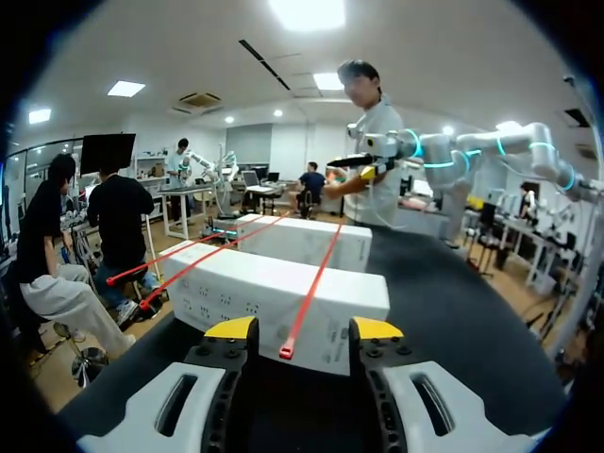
Of the pair the tape at pixel (312, 289) and pixel (414, 264), the one farther out is pixel (414, 264).
The depth of pixel (411, 118) is 12 ft.
Measured from the camera, pixel (320, 167) is 17 ft away.
As for pixel (211, 94) and pixel (441, 342), the farther away is pixel (211, 94).
Seen from the camera, pixel (177, 113) lies at a depth of 11 ft.
Pixel (407, 318) has a depth from the camera of 1 ft.
